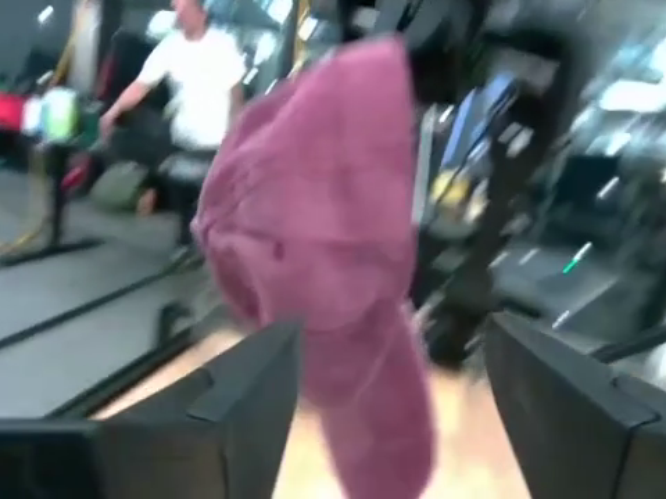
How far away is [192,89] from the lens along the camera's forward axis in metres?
2.783

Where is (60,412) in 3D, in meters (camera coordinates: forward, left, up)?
(0.444, 0.263, -0.158)

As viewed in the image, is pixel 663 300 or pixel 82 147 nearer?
pixel 82 147

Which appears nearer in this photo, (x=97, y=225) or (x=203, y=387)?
(x=203, y=387)

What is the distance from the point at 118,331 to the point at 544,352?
2596 millimetres

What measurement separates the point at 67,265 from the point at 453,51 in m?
3.261

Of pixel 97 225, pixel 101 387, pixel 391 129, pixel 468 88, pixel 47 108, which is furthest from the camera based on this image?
pixel 97 225

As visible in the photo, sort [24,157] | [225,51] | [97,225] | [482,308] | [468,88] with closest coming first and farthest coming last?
[468,88] → [482,308] → [225,51] → [97,225] → [24,157]

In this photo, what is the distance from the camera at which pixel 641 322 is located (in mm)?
3332

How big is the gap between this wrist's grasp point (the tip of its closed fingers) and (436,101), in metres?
0.206

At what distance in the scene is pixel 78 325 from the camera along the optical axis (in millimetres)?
2343

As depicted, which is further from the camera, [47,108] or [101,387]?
[47,108]

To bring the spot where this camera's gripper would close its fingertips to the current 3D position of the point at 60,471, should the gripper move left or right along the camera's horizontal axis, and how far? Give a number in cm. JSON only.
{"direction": "left", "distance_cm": 3.8}

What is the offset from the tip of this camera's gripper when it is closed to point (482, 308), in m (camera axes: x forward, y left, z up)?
(0.587, -0.220, -0.073)

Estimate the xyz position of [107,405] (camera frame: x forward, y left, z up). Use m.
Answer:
(0.496, 0.244, -0.169)

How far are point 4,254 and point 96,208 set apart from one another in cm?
145.9

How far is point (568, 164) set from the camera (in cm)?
338.0

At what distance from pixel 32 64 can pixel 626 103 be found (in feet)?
17.039

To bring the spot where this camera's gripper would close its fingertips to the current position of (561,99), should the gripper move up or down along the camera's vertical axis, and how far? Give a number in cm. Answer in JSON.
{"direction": "up", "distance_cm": 10.4}

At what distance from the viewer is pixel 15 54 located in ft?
14.485

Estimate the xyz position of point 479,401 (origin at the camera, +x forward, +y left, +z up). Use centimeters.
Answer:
(68.4, -22.9, -23.7)

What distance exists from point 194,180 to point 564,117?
6.897ft

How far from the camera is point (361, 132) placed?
0.185 metres

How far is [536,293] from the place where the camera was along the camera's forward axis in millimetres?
1065

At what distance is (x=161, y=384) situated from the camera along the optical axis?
0.553 meters

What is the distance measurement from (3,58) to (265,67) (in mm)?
2784

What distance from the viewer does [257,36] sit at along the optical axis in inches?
141.14
